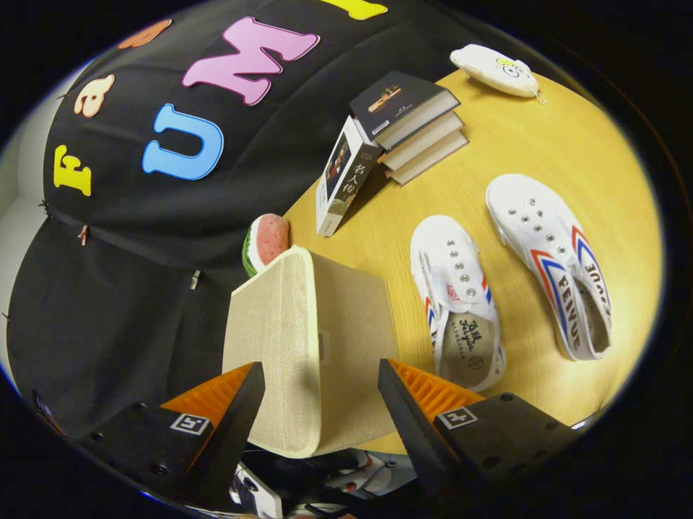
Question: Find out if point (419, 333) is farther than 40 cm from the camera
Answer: no

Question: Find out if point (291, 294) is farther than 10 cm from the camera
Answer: yes

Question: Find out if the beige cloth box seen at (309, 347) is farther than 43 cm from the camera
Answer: no

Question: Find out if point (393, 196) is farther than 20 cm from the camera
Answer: yes

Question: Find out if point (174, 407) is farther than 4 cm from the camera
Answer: yes

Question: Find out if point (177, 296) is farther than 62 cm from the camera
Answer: yes

